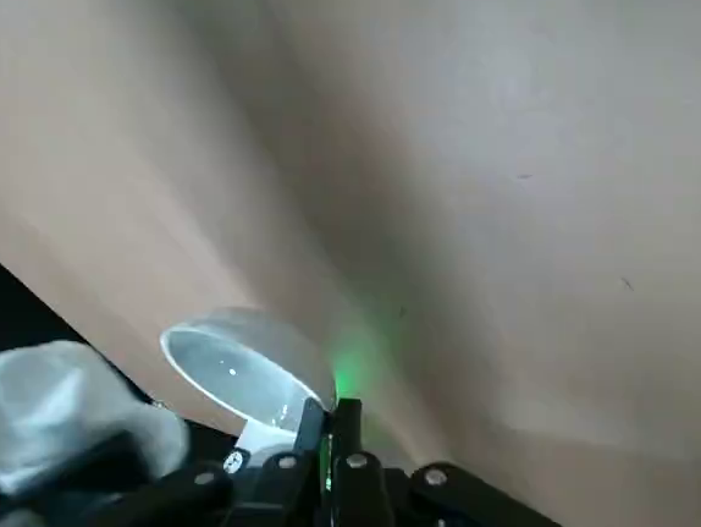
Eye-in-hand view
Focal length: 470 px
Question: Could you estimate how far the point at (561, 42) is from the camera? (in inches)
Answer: 9.1 inches

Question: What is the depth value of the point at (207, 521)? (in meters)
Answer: 0.097 meters

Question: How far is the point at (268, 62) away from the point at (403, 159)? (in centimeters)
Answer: 11.6 centimeters

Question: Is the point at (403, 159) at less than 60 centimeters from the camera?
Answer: yes

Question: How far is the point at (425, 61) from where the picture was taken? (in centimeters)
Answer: 27.2 centimeters

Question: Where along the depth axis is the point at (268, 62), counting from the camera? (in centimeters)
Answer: 32.7 centimeters

